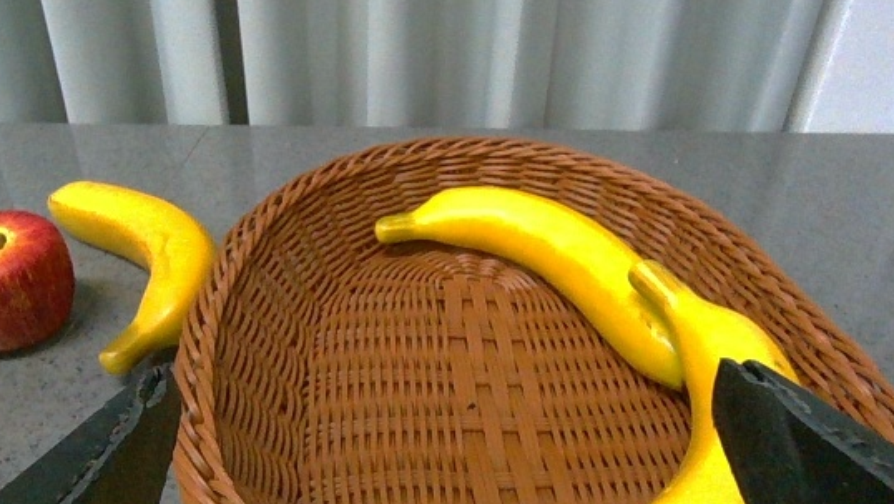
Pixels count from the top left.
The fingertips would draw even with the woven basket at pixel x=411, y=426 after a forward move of 12.7 cm.
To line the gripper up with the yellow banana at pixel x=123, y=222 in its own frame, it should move 15.7 cm left and 12.1 cm down.
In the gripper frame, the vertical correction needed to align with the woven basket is 14.4 cm down.
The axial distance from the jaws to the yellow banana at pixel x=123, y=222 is 26.4 cm.
